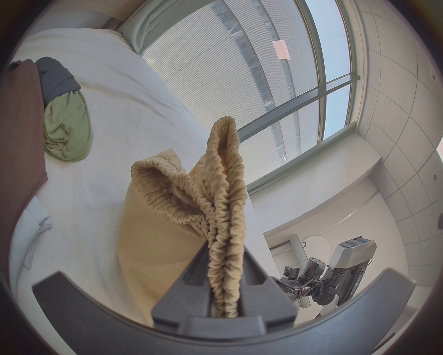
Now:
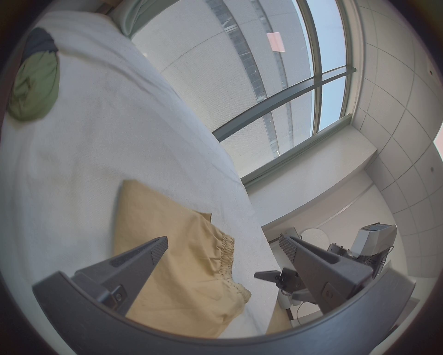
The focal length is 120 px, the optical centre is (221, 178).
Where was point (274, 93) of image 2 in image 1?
[282, 102]
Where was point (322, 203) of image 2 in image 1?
[326, 211]
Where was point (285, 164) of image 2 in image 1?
[290, 171]
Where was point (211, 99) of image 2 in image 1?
[220, 110]
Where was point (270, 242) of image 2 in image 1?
[272, 248]
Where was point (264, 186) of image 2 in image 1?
[269, 192]
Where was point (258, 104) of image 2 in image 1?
[267, 113]
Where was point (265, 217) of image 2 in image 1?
[269, 222]
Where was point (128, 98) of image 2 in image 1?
[149, 125]
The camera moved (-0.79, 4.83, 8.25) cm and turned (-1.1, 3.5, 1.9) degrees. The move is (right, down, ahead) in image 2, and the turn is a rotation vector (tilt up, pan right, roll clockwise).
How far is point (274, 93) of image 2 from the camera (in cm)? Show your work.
Same point in image 1: (282, 102)
Lens distortion: too large to triangulate
Depth by eye: about 119.2 cm
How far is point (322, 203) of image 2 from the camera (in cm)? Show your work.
Same point in image 1: (326, 211)
Lens distortion: too large to triangulate
Depth by eye: about 190.2 cm
